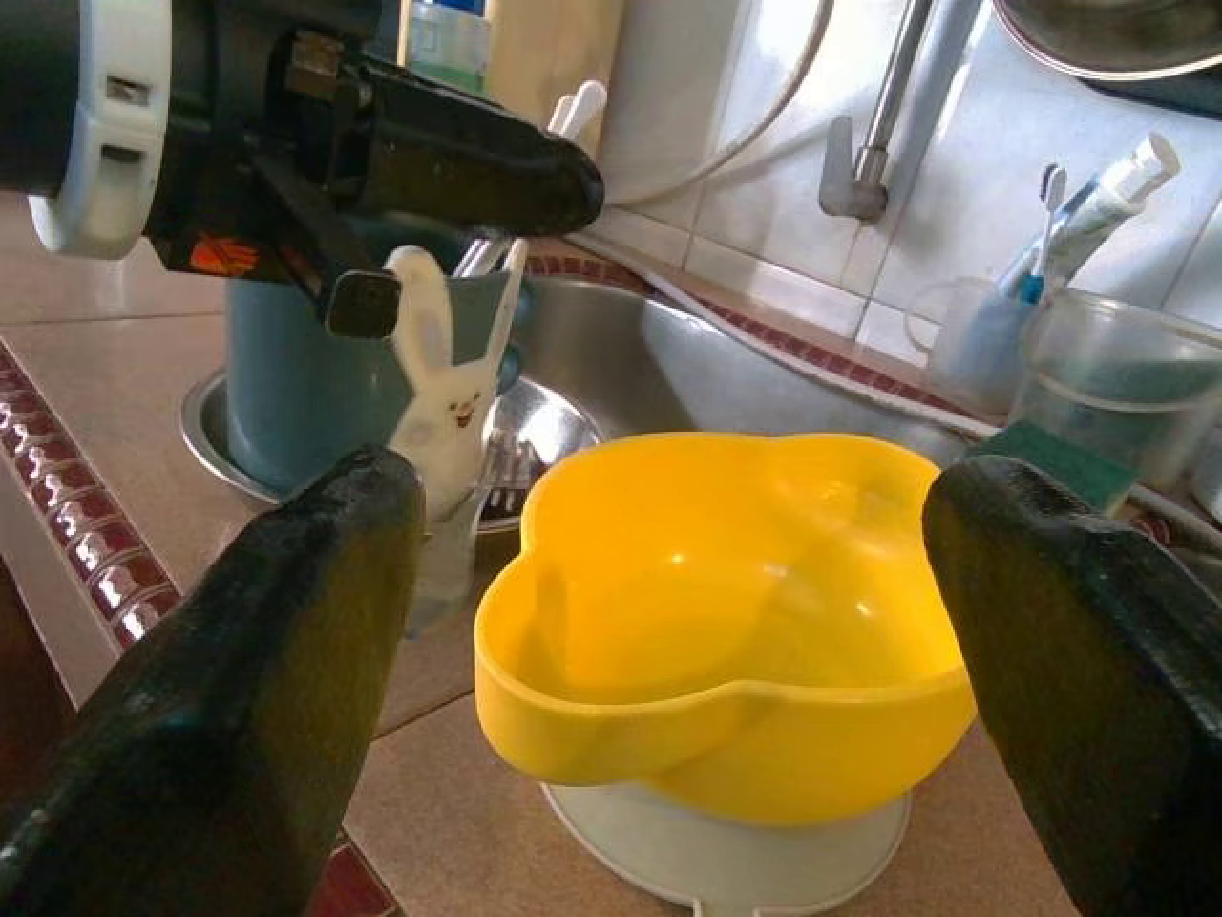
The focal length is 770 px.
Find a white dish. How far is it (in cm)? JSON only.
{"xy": [724, 856], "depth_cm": 16.1}
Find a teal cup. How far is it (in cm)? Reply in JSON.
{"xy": [327, 373], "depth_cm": 21.5}
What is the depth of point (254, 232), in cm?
14.8
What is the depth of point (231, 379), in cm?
23.0
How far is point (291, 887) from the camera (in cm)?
6.3
